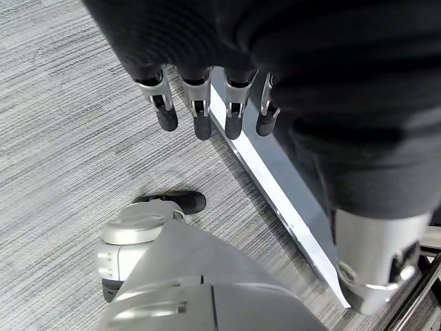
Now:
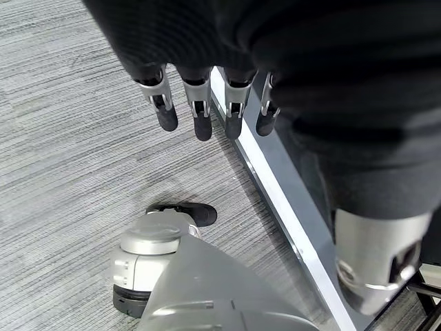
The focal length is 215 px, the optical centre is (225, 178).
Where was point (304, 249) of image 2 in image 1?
[296, 225]
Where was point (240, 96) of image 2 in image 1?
on the gripper
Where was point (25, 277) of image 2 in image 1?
[18, 283]
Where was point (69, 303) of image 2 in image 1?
[66, 303]
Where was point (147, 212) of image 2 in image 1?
[132, 203]
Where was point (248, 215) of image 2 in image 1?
[238, 197]
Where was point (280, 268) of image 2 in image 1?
[275, 245]
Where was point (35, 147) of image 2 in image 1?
[6, 151]
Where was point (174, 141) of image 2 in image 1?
[153, 129]
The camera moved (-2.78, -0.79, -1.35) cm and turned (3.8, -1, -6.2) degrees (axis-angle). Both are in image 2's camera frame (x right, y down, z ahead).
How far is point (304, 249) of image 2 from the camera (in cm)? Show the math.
In image 1: (296, 225)
Lens distortion: small
With the camera's turn undone = (296, 225) rotated by (-3.8, 1, 6.2) degrees = (295, 248)
Disparity in x = 295 - 304 = -9 px, too small to triangulate
Depth by eye ≈ 50.5 cm
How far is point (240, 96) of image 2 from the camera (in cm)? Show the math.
In image 1: it moves with the camera, so can't triangulate
Depth by eye ≈ 15.2 cm
